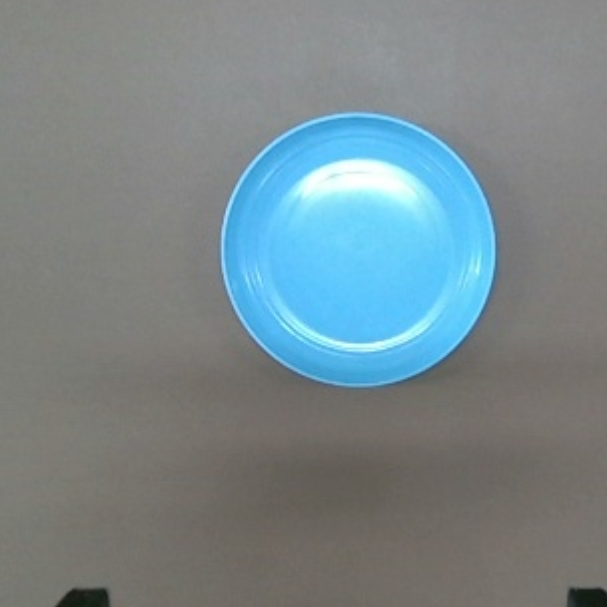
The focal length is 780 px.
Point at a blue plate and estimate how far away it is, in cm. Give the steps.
Location: (358, 228)
Edges: (222, 250), (494, 250)
Size in pixels = 494 - 222 = 272 px
Physical size ~ 19.6 cm
Depth = focal length * physical size / size in pixels = 780 * 19.6 / 272 = 56.2 cm
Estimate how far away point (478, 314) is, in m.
0.56
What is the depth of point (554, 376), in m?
0.60
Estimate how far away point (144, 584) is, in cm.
61.9
